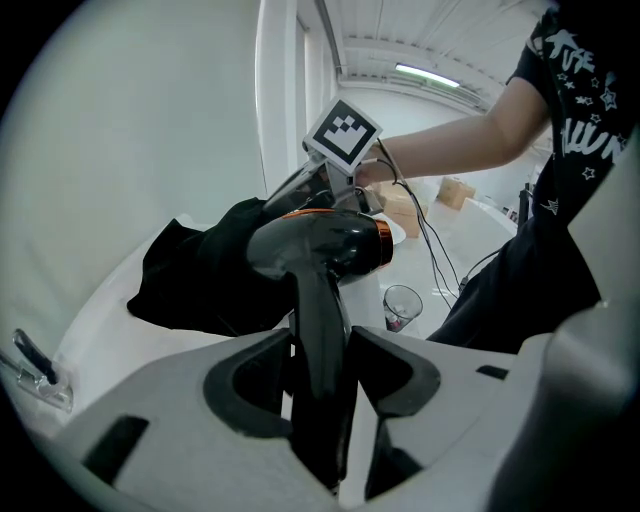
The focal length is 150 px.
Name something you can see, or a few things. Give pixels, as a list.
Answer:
- glass (401,305)

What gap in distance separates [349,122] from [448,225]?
3.071 metres

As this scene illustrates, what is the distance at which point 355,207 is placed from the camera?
220mm

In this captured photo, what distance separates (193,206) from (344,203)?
0.638 metres

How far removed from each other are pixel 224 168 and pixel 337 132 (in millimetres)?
767

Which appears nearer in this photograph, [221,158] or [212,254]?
[212,254]

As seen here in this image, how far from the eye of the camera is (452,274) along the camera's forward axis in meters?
1.542

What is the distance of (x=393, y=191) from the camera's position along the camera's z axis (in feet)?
5.876

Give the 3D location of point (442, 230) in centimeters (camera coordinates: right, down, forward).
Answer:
(204.1, -41.2, 209.4)

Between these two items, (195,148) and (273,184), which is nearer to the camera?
(195,148)

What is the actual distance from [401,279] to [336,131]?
5.418 feet

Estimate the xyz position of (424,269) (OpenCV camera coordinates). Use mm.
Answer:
(1235, 168, 1571)

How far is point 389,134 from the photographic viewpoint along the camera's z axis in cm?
295.6

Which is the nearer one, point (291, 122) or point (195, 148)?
point (195, 148)

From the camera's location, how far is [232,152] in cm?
65.5

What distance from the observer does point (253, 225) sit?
0.709 ft

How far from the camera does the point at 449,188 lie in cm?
277.4

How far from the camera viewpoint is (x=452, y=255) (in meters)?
1.734
